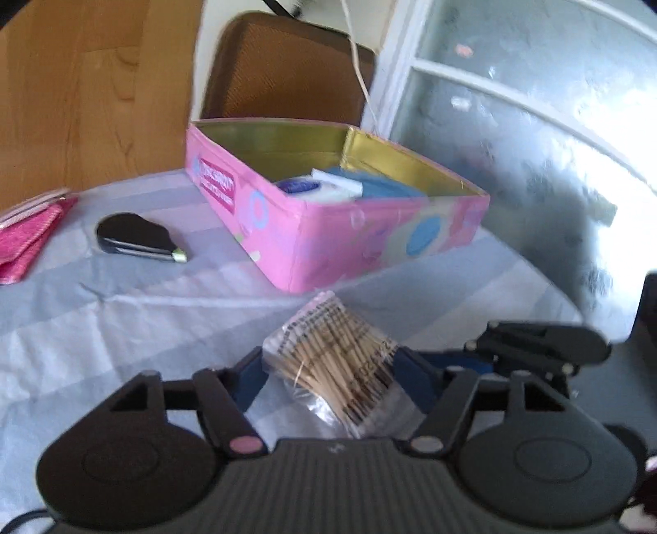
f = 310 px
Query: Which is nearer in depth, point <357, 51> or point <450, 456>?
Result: Point <450, 456>
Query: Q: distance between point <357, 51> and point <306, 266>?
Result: 51.7 centimetres
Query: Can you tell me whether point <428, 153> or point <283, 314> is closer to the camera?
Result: Point <283, 314>
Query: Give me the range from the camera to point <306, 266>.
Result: 19.6 centimetres
